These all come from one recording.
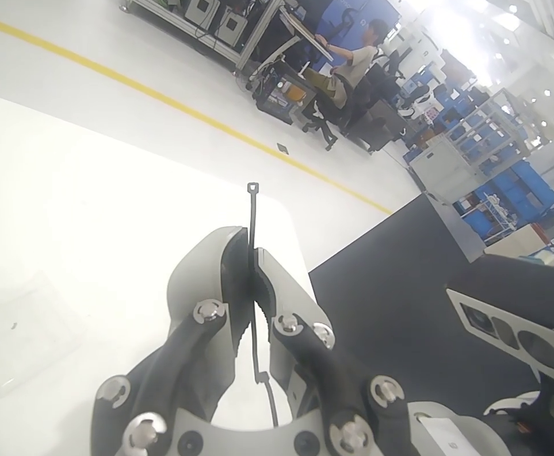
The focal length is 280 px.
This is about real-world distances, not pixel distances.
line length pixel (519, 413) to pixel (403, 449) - 0.155 m
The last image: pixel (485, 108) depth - 4.994 m
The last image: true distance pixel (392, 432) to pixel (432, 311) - 0.710 m
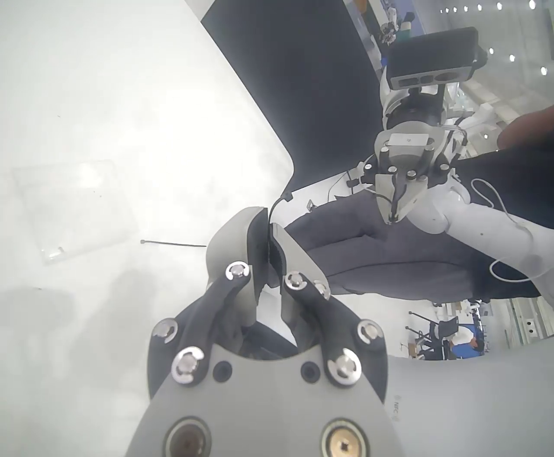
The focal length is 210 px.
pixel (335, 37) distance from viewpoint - 0.569 m
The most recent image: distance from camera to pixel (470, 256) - 0.441 m
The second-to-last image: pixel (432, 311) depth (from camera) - 0.664 m
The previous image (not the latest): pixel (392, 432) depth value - 0.062 m
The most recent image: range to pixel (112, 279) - 0.247 m
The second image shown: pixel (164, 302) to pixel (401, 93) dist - 0.420 m
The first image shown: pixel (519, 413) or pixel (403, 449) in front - pixel (403, 449)
